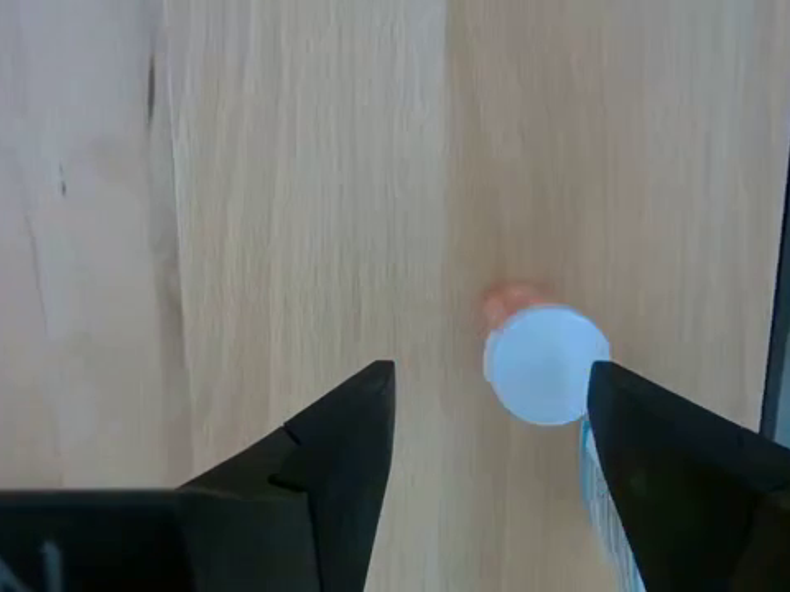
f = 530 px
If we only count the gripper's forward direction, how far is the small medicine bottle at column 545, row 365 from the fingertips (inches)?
Around 0.3 in forward.
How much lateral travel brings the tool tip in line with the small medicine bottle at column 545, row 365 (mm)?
For the small medicine bottle at column 545, row 365: 12 mm right.
